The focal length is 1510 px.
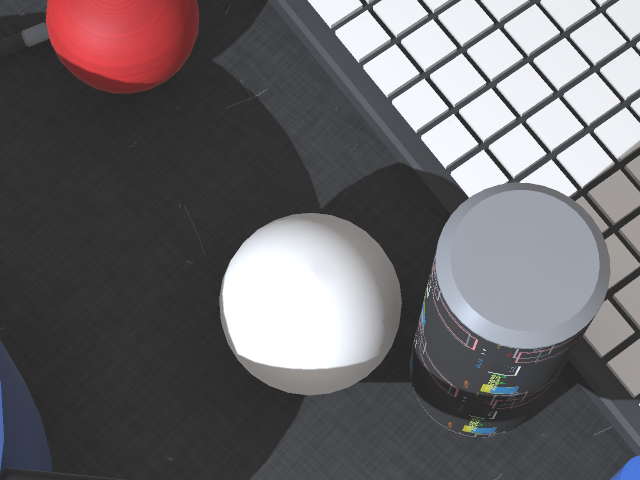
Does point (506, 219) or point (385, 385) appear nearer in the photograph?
point (506, 219)

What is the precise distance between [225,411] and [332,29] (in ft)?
0.53

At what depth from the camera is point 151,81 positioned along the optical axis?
59.2 centimetres

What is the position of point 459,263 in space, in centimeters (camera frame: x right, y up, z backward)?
(4.2, -0.7, -45.4)

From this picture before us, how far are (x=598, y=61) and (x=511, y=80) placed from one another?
0.04m

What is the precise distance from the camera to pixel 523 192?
1.515ft

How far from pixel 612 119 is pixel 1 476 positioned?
28.2cm

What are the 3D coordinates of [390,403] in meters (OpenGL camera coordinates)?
(0.027, -0.062, -0.576)

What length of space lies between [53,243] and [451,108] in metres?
0.17

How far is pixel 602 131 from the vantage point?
1.956ft

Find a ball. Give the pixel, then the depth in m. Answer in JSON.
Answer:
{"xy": [310, 304], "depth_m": 0.521}

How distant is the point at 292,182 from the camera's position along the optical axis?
1.989 ft

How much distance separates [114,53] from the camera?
0.57 meters

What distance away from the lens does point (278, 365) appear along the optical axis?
53.1 centimetres

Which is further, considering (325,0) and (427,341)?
(325,0)

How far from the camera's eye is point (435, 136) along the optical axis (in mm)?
595

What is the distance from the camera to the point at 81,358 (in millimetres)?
581
